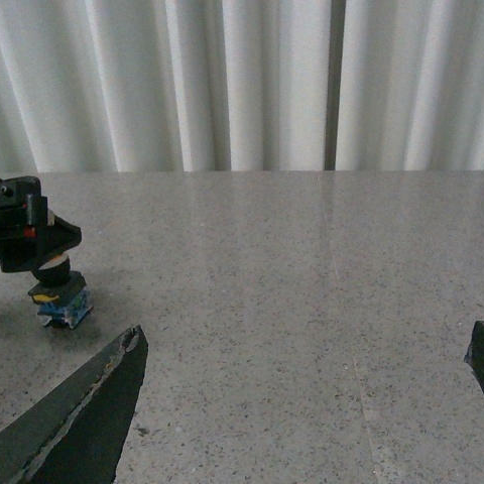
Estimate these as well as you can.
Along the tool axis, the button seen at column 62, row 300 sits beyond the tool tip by 0.185 m.
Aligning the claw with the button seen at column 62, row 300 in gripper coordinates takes 0.174 m left and 0.133 m down.
